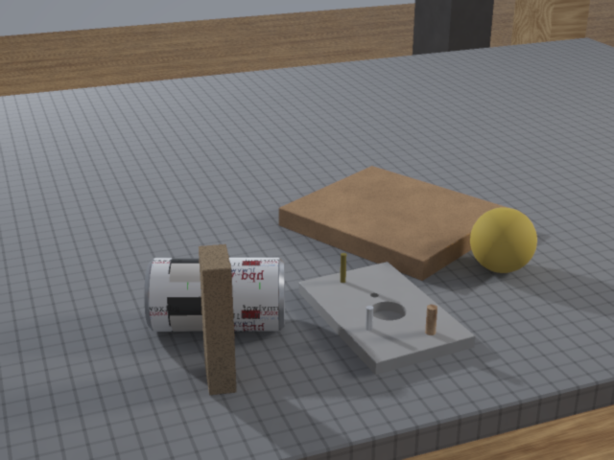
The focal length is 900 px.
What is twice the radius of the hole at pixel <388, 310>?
34 millimeters
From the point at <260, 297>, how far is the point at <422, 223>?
262 millimeters
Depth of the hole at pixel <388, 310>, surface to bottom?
10 millimeters
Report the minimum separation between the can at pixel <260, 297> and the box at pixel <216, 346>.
30 millimeters
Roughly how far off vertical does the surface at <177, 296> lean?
27 degrees
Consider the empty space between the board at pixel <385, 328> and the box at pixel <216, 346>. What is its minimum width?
105 millimeters
